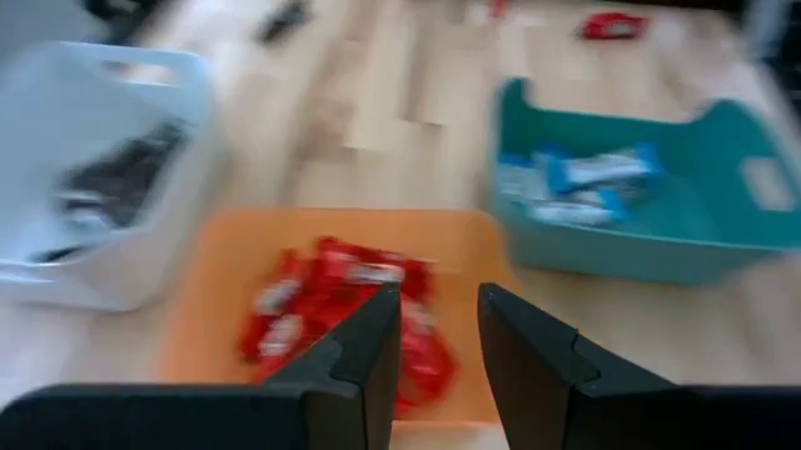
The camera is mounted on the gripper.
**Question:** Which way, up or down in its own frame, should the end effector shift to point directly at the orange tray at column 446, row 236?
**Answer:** You'd move down.

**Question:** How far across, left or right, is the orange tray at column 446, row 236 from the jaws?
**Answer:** Should be 1.7 cm right.

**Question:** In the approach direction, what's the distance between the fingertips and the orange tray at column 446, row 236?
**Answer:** Approximately 15.9 cm.

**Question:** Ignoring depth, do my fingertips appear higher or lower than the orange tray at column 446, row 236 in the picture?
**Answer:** In the picture, the fingertips appear lower than the orange tray at column 446, row 236.

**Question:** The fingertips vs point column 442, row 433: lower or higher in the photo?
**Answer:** In the photo, the fingertips appear higher than point column 442, row 433.

